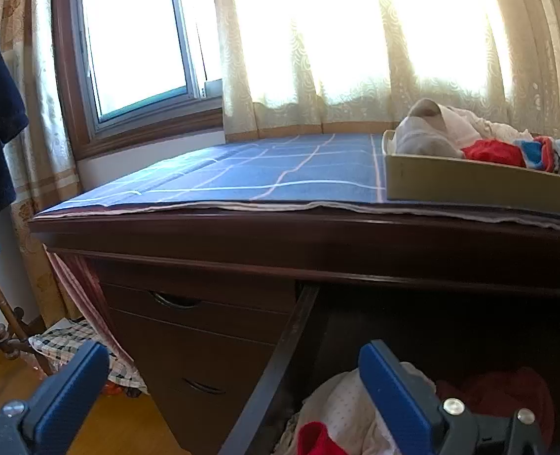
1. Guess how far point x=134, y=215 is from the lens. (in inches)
9.9
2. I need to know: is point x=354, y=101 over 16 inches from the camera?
Yes.
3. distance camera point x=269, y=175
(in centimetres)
30.7
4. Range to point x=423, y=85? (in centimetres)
61.1
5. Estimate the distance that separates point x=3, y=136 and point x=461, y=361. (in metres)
1.181
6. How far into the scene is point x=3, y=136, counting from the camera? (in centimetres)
62.1
